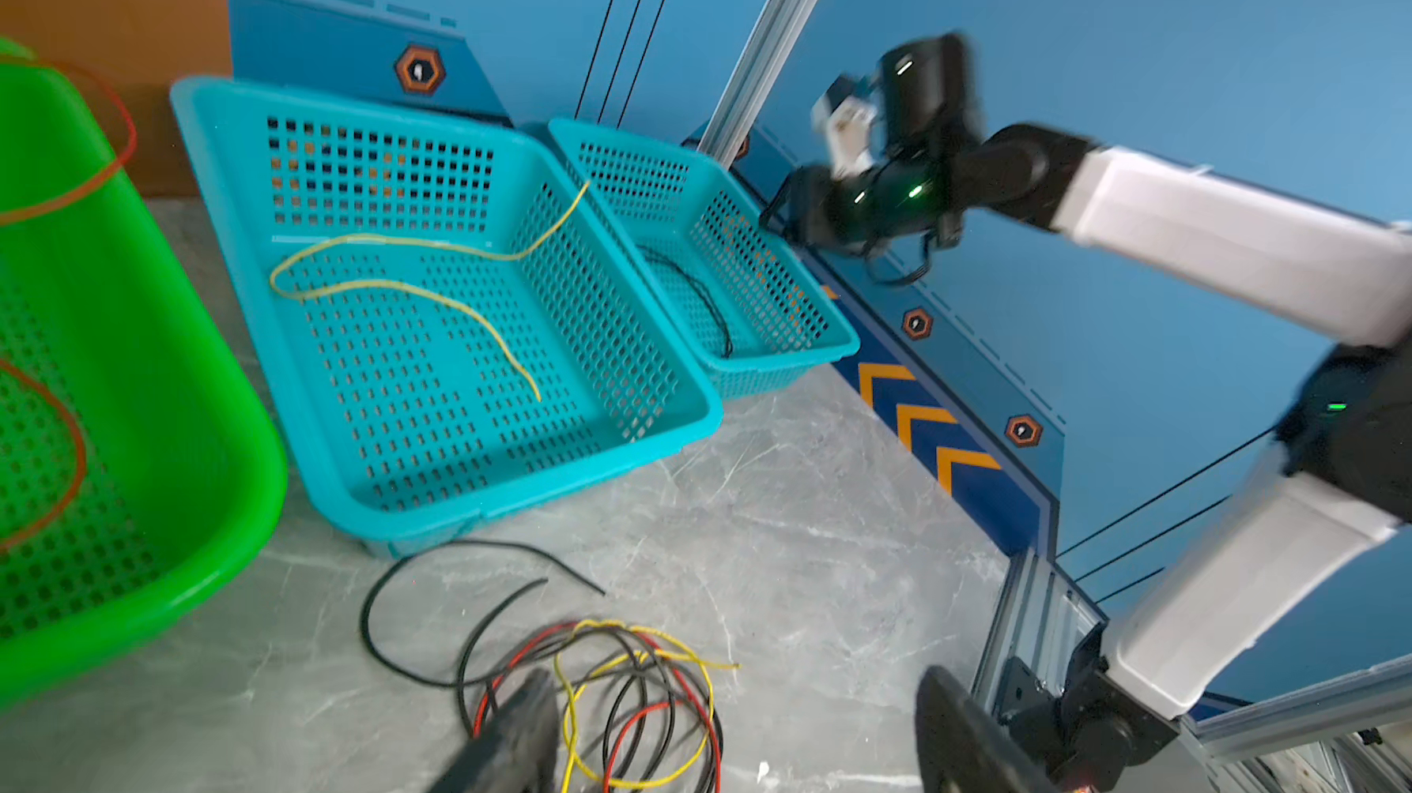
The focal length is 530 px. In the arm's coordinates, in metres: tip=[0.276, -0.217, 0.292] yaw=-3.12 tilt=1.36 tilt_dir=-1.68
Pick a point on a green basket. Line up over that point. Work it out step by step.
Green basket: at (134, 554)
Where the gripper would land: below the picture
Offset right in the picture ~ -0.201 m
Offset up in the picture ~ 0.116 m
Picture right, in the arm's axes = (cos(yaw), sin(yaw)) = (cos(-3.12), sin(-3.12)) = (-1.000, -0.022)
Picture up, in the arm's axes = (-sin(yaw), cos(yaw)) = (0.022, -1.000)
Move = offset right * picture right + offset up * picture up = -0.201 * (-1.000, -0.022) + 0.116 * (0.022, -1.000) = (0.204, -0.112) m
Target = tip + move = (0.276, -0.217) + (0.204, -0.112) = (0.480, -0.329) m
Length of the move = sqrt(0.204**2 + (-0.112)**2) = 0.233 m
Lined up already (within 0.02 m)? 0.233 >= 0.02, so no
